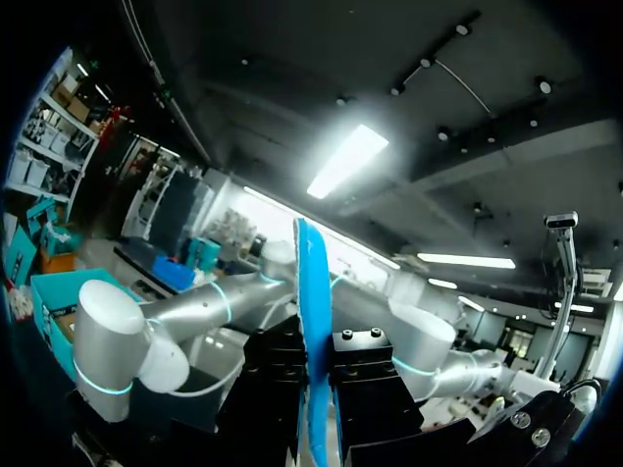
Prompt: From the camera, how far is the spot at (398, 218)? Use a full sentence.
Response: The z-distance from the camera to the spot at (398, 218) is 4.12m.

Prompt: Need the farther of the spot at (383, 212) and the spot at (464, 222) from the camera. Use a full sentence.
Response: Checking the spot at (383, 212) against the spot at (464, 222), the farther from the camera turns out to be the spot at (383, 212).

Prompt: quick q: the spot at (486, 274) under 8m from the cam?
Response: yes

Prompt: Of the spot at (392, 103) and the spot at (377, 126), is the latter farther from the camera?
Response: yes

Prompt: i need the depth for the spot at (195, 94)
Use a full sentence.
Response: The photo places the spot at (195, 94) at a depth of 2.77m.

Prompt: How much distance lies between the spot at (383, 212) and the spot at (195, 94), point to point? Use a full sentence.
Response: Measured in 3D, the distance from the spot at (383, 212) to the spot at (195, 94) is 4.53m.

